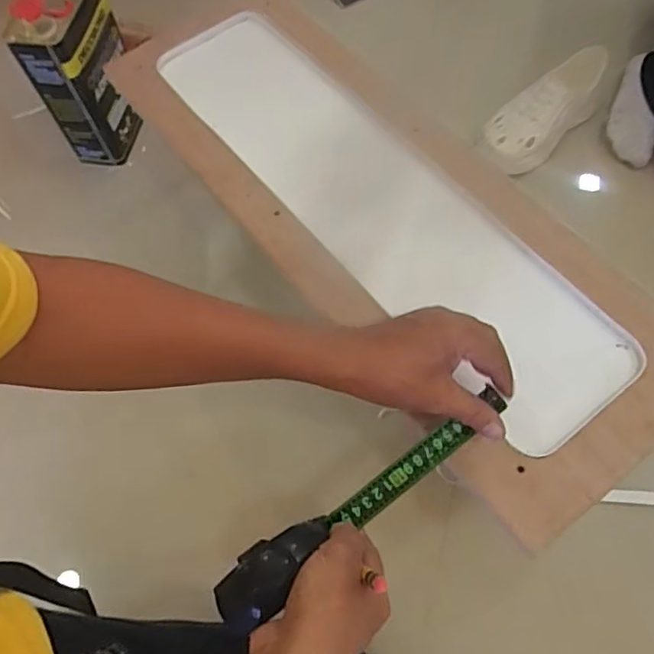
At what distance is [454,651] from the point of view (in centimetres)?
66.1

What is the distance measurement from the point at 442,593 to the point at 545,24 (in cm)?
116.0

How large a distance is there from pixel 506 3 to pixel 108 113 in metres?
0.877

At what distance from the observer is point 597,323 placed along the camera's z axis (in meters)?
0.513

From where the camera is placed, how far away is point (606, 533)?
689 mm

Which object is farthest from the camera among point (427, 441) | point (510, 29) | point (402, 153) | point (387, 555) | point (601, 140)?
point (510, 29)

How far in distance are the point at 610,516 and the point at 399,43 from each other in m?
0.995

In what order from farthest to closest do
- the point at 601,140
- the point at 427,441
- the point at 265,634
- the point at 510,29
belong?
the point at 510,29 → the point at 601,140 → the point at 427,441 → the point at 265,634

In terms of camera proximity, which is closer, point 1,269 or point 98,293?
point 1,269

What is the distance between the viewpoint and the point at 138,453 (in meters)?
0.801

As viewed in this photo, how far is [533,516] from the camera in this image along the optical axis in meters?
0.437

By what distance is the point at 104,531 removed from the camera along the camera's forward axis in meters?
0.779

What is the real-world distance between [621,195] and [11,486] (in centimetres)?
101.9

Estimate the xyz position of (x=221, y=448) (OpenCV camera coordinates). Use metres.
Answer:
(-0.147, 0.170, 0.804)

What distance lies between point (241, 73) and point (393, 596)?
26.07 inches

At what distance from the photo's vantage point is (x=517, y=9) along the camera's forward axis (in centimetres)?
122.8

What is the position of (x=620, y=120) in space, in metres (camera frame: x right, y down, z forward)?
(0.465, -0.327, 0.915)

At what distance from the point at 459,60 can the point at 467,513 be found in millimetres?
985

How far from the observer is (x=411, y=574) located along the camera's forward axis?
705 mm

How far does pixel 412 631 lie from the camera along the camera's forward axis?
67.7 cm

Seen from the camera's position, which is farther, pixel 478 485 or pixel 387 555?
pixel 387 555

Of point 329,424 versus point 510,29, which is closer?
point 329,424

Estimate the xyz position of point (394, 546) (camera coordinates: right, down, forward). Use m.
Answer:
(0.084, 0.274, 0.720)
